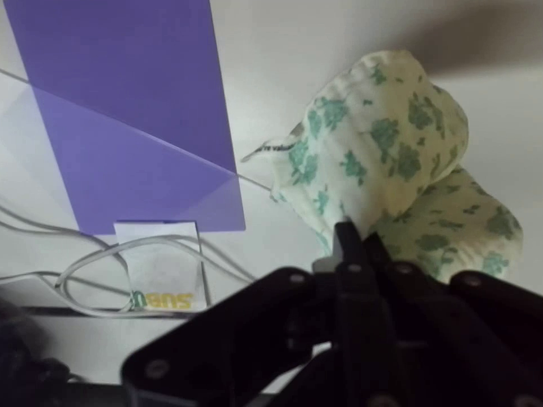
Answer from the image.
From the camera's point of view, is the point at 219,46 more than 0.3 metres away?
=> yes
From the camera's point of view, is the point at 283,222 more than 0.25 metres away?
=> yes
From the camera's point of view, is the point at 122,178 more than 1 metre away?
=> no
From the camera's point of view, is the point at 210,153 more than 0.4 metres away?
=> yes
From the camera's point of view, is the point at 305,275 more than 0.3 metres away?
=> no
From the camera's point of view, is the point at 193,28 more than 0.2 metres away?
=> yes
